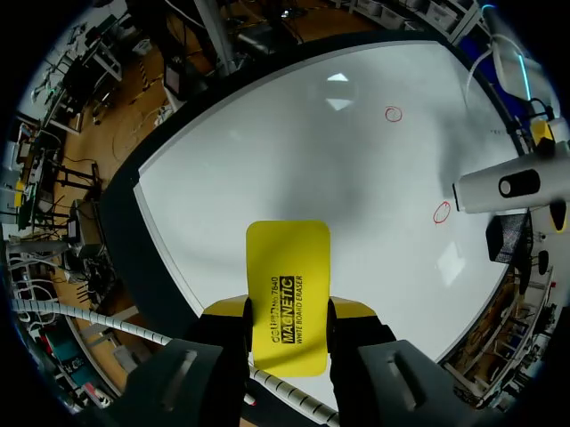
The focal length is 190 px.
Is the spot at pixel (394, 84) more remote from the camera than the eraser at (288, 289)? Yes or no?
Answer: yes
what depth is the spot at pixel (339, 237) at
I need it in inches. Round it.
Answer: 8
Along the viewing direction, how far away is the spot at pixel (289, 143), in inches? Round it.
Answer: 9
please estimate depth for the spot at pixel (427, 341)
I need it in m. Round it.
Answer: 0.20
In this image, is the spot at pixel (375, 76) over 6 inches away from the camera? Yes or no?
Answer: yes
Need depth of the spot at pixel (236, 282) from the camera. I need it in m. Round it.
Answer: 0.21
